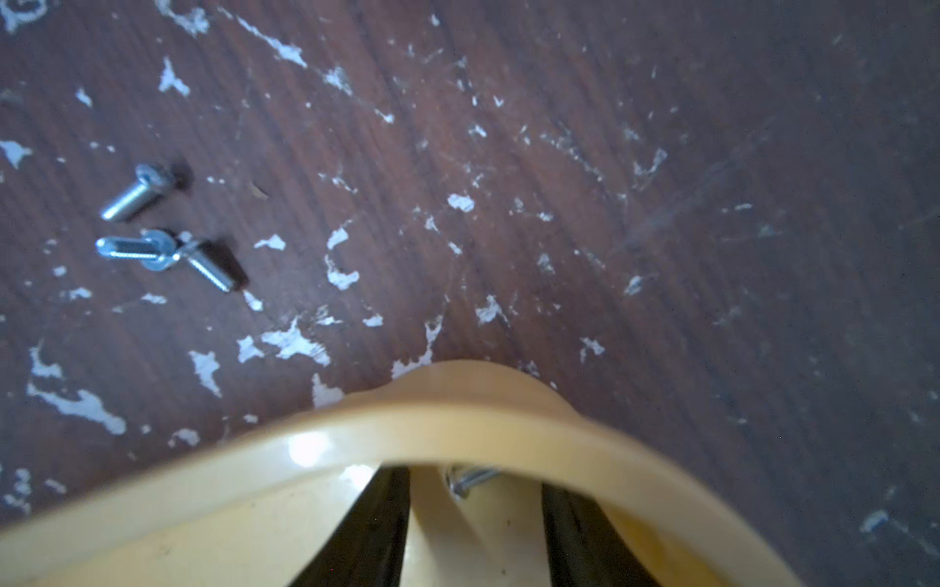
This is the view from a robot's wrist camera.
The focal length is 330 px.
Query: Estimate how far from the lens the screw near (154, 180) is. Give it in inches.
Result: 4in
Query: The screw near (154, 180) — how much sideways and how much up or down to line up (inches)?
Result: Left 4in, then up 3in
